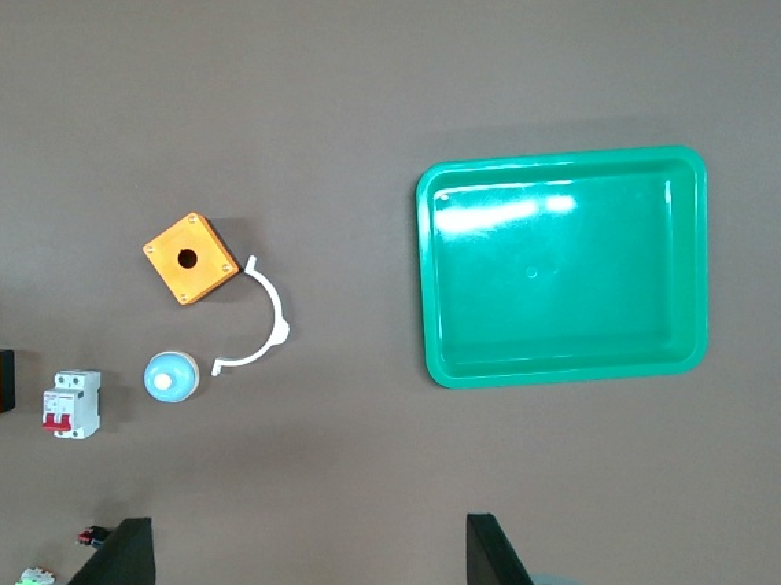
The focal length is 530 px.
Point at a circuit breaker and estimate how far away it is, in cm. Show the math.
Pixel: (72, 415)
Edge pixels: (71, 371), (71, 437)
Apparent size = 437 - 371 = 66 px
Real size ≈ 7.7 cm
Distance from the camera = focal length * real size / apparent size = 530 * 7.7 / 66 = 61.8 cm
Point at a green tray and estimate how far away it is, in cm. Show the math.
Pixel: (566, 260)
Edge pixels: (421, 277), (706, 257)
Apparent size = sqrt((706 - 421)^2 + (277 - 257)^2) = 286 px
Real size ≈ 33.3 cm
Distance from the camera = focal length * real size / apparent size = 530 * 33.3 / 286 = 61.7 cm
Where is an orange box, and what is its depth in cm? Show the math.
Pixel: (187, 254)
Edge pixels: (170, 228), (212, 289)
Apparent size = sqrt((212 - 170)^2 + (289 - 228)^2) = 74 px
Real size ≈ 8.1 cm
Distance from the camera = focal length * real size / apparent size = 530 * 8.1 / 74 = 58.0 cm
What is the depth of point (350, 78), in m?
0.624
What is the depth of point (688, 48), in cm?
61.4
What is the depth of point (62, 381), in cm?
62.3
